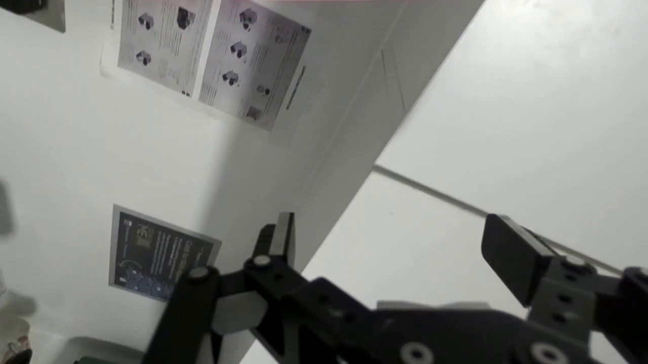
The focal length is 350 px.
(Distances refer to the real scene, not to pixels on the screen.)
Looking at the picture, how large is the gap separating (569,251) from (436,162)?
0.136m

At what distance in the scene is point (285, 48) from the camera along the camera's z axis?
477mm

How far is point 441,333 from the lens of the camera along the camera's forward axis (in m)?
0.077

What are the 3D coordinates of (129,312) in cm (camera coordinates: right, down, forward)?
(-53.0, 36.9, 97.4)

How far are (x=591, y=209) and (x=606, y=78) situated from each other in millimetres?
96

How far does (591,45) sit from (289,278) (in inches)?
7.71

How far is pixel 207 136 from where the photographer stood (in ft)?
1.892

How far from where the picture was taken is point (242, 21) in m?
0.460

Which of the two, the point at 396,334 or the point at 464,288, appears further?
the point at 464,288

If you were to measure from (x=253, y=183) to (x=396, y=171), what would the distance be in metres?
0.430

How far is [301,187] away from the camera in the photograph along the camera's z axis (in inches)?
24.61

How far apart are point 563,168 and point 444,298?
0.144m

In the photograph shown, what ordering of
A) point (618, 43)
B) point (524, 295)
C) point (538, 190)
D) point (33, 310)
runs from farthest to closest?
point (33, 310)
point (538, 190)
point (618, 43)
point (524, 295)

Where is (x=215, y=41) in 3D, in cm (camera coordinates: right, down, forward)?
(-14.3, -19.4, 47.9)

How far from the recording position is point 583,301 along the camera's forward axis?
88mm

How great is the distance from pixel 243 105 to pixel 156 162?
0.700 feet

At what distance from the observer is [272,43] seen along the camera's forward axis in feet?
1.556

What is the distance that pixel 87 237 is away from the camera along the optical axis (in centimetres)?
78.4

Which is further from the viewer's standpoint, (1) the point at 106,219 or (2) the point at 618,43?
(1) the point at 106,219

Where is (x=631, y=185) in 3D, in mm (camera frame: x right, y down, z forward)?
(204, 3, 226)

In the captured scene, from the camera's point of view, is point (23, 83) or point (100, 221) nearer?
point (23, 83)

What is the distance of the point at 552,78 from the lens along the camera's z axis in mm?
192

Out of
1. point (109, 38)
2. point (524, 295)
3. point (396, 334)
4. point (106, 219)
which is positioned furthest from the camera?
point (106, 219)
